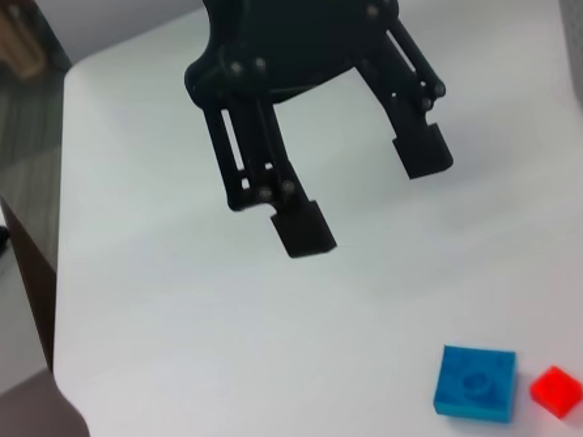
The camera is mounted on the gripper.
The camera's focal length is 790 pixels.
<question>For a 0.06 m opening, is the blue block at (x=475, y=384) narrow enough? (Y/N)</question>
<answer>Y</answer>
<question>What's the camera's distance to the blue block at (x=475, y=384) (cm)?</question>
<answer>approx. 35 cm</answer>
